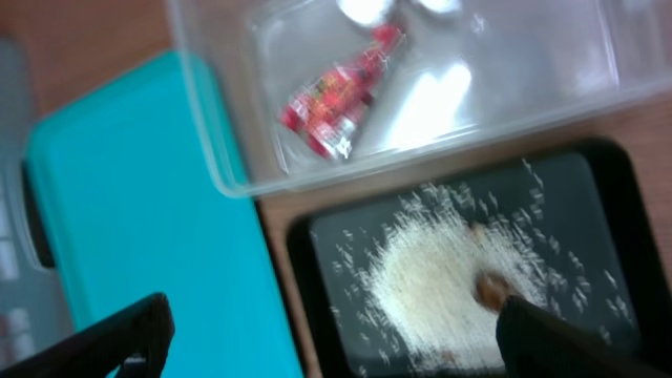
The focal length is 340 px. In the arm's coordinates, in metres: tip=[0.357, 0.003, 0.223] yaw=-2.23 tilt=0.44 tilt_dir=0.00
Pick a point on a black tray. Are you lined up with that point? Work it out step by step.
Black tray: at (595, 221)
Where the gripper would land: (402, 204)
Error right in the picture: about 0.153 m
Error up in the picture: about -0.006 m
Picture right, in the arm's axes = (cos(yaw), sin(yaw)) = (cos(-2.23), sin(-2.23)) = (-0.612, -0.790)
Picture up, in the arm's axes = (-sin(yaw), cos(yaw)) = (0.790, -0.612)
Move = error right * picture right + error up * picture up = 0.153 * (-0.612, -0.790) + (-0.006) * (0.790, -0.612) = (-0.098, -0.117) m
Target = tip + move = (0.357, 0.003) + (-0.098, -0.117) = (0.259, -0.114) m
Length of the move = sqrt((-0.098)^2 + (-0.117)^2) = 0.153 m
Lined up (within 0.02 m)? 0.153 >= 0.02, so no
